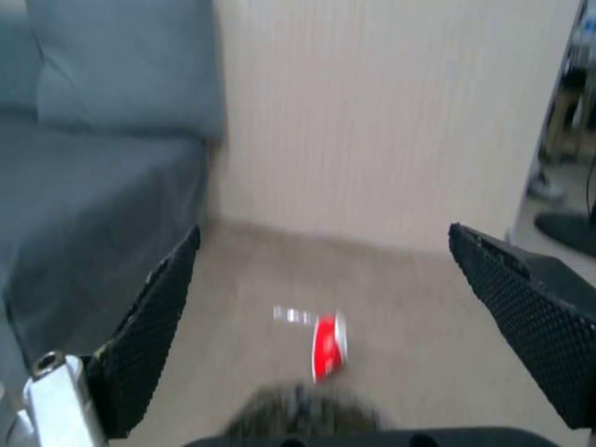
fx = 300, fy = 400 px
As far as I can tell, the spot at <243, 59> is 109 cm from the camera.
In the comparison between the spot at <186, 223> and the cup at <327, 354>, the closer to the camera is the cup at <327, 354>.
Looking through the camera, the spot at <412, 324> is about 89 cm away.
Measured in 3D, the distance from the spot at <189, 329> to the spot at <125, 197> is 30 cm.
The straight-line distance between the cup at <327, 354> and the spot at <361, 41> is 78 cm.
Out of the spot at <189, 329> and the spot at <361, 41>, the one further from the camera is the spot at <361, 41>.
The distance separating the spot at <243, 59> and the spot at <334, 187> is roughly 49 cm.
